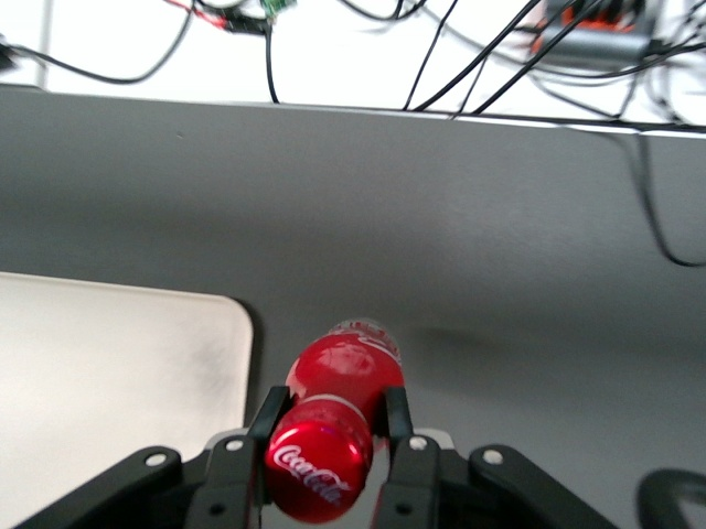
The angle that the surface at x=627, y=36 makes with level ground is 9°.
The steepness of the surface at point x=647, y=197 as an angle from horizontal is 0°.
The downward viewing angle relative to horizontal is 86°.
